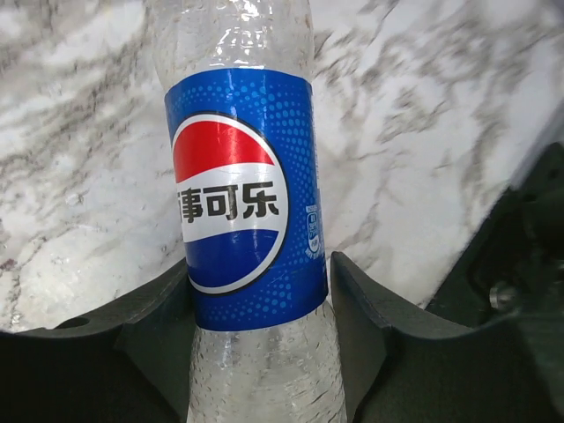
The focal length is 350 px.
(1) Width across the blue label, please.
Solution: 1.7 in
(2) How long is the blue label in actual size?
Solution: 2.9 in
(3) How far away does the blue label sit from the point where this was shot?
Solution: 3.8 in
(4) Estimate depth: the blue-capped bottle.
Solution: 3.8 in
